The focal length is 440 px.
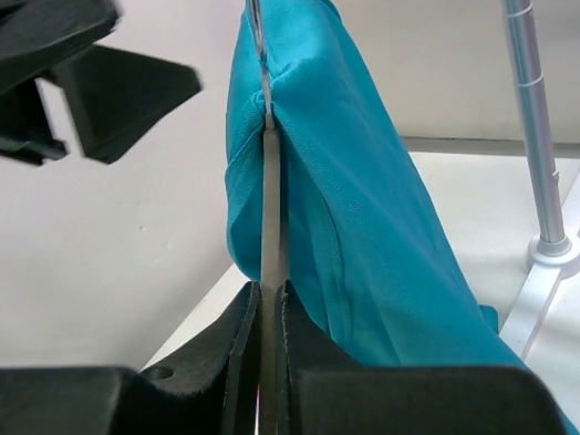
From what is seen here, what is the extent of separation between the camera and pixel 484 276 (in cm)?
57.1

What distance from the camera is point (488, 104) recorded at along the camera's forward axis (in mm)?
721

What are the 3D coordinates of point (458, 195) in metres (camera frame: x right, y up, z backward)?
(0.271, 0.035, -0.707)

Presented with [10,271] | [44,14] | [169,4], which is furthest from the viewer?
[169,4]

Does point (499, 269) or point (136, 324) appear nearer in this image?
point (499, 269)

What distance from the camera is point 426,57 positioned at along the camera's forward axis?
0.73 meters

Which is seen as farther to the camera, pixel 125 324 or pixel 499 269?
pixel 125 324

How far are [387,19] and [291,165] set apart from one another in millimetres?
646

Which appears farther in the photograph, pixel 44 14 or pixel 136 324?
pixel 136 324

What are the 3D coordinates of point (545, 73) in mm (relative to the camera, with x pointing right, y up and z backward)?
(362, 204, -627)

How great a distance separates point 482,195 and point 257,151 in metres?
0.60

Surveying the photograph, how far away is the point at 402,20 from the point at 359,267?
2.111 feet

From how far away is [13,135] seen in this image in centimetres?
20.4

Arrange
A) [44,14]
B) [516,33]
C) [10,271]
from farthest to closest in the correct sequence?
[10,271] → [516,33] → [44,14]

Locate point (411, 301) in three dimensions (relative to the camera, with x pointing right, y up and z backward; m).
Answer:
(0.051, -0.035, -0.182)

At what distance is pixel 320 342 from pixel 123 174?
0.75m

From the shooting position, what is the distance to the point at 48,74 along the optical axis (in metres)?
0.24

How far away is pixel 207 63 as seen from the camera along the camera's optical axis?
0.83 meters

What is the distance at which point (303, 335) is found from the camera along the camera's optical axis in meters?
0.10

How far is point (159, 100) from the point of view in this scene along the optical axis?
0.747ft

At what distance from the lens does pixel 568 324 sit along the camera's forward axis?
470mm

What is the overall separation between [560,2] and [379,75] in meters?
0.32

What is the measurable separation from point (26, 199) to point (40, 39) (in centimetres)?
61.9
